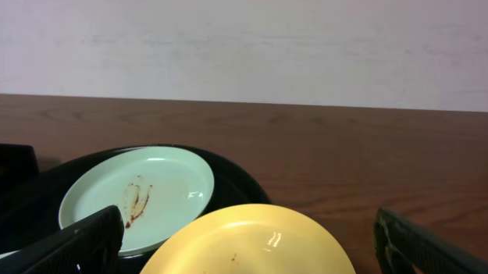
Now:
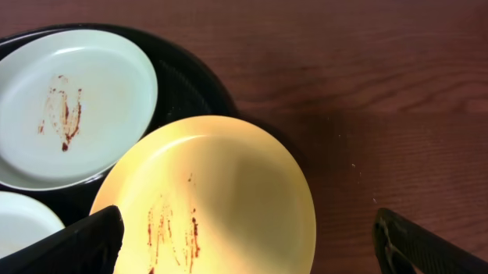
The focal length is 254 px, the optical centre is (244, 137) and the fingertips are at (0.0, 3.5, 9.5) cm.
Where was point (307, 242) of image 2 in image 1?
out of view
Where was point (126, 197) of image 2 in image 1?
[170, 271]
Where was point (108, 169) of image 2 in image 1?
[157, 244]
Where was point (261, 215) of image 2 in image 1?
out of view
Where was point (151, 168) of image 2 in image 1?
[199, 246]
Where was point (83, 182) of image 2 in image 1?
[132, 255]
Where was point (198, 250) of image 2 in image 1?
out of view
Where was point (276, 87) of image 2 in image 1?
[312, 197]
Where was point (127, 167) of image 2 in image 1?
[177, 244]
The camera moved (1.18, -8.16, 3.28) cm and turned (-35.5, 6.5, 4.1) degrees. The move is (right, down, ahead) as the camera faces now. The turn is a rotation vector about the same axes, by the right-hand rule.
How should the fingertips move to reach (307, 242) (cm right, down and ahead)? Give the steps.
In image 1: out of view, so can't triangulate
Depth by eye ≈ 18.7 cm
Right of the camera = (x − centre x) × depth ÷ focal length = (307 − 244) × 18.7 ÷ 254 = 4.6 cm
Down from the camera = (y − centre y) × depth ÷ focal length = (242 − 137) × 18.7 ÷ 254 = 7.7 cm
From the fingertips = (right, down, depth) − fingertips = (4.6, 7.7, 18.7) − (0.0, 3.5, 9.5) = (4.6, 4.2, 9.2) cm
Between the fingers? no
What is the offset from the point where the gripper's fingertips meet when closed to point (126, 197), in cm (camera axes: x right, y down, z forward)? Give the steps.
In image 1: (170, 271)
Lens distortion: small
Without the rotation = (170, 271) rotated by (35.5, -6.5, -4.1) degrees = (151, 110)
Disparity in y = 110 − 197 = -87 px
Pixels from centre = 110 − 137 = -27 px
Depth = (focal length × move down − pixels from centre × move ahead) ÷ disparity = (254 × (-8.16) − (-27) × 3.28) ÷ (-87) = (-2072.64 − (-88.56)) ÷ (-87) = -1984.08 ÷ (-87) = 22.8 cm
Right of the camera = (x − centre x) × depth ÷ focal length = (126 − 244) × 22.8 ÷ 254 = -10.6 cm
Down from the camera = (y − centre y) × depth ÷ focal length = (197 − 137) × 22.8 ÷ 254 = 5.4 cm
From the fingertips = (right, down, depth) − fingertips = (-10.6, 5.4, 22.8) − (0.0, 3.5, 9.5) = (-10.6, 1.9, 13.3) cm
Between the fingers? no
